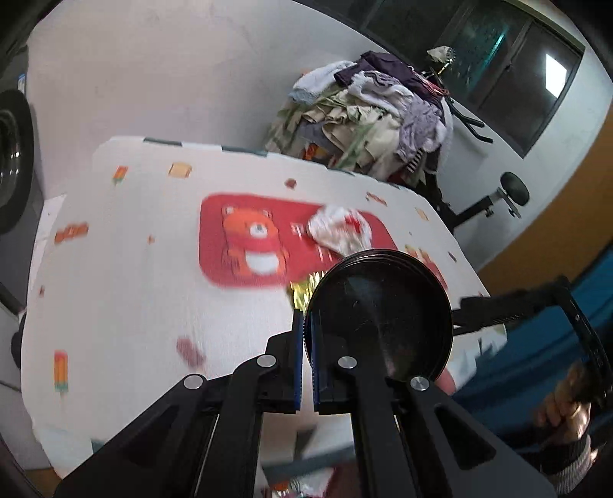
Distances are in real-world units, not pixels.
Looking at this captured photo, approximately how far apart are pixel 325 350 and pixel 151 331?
0.687 feet

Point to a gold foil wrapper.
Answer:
(305, 291)

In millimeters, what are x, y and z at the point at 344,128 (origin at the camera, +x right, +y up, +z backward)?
(153, 482, -803)

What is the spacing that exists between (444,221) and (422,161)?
18.05 inches

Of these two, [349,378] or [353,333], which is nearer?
[349,378]

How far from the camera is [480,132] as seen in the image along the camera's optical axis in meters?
1.036

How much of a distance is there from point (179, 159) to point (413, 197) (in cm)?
68.9

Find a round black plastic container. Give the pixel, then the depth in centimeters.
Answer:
[379, 318], 14.2 centimeters

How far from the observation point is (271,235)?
0.357 metres

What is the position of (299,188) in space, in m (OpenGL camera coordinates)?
(-0.010, 0.135, -0.469)

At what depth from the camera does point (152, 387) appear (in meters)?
0.168

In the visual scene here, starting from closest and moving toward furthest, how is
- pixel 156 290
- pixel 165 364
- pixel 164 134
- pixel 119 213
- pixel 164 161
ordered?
pixel 165 364 < pixel 156 290 < pixel 119 213 < pixel 164 161 < pixel 164 134

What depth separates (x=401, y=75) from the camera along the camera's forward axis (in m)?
0.777

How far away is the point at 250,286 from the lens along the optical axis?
0.289 m

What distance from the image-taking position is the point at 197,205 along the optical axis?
1.091 feet

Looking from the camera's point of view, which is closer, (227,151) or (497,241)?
(227,151)

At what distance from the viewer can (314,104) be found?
0.879m

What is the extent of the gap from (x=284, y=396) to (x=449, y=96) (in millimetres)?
1586

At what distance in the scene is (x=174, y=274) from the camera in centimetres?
25.3
